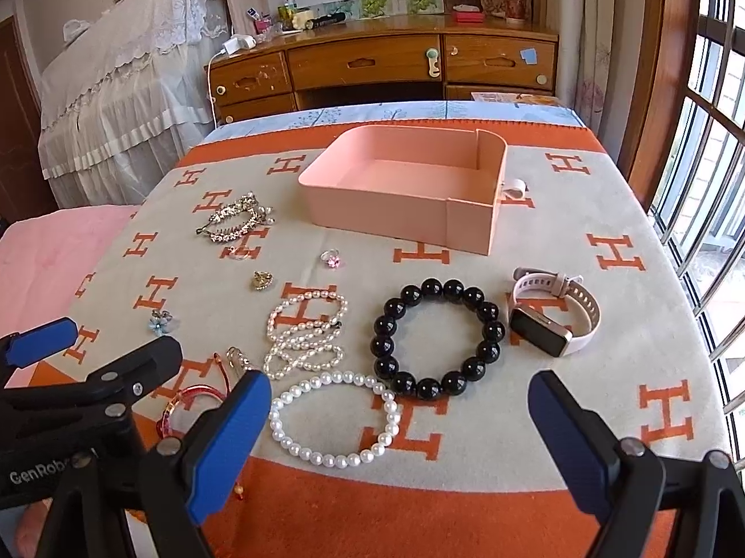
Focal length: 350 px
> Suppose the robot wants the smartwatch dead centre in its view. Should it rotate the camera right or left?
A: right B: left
A
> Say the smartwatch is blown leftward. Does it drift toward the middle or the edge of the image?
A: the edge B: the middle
B
